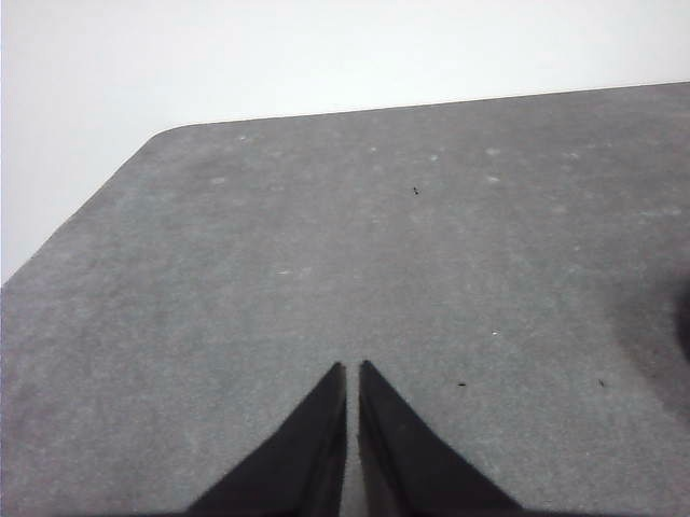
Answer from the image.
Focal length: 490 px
What's the range from the camera to pixel (493, 58)?
Answer:
about 26.1 inches
Work out how far pixel (83, 209) is from pixel (67, 98).
Answer:
about 10.9 inches
What's the distance from my viewpoint to pixel (358, 120)?
Answer:
about 26.4 inches
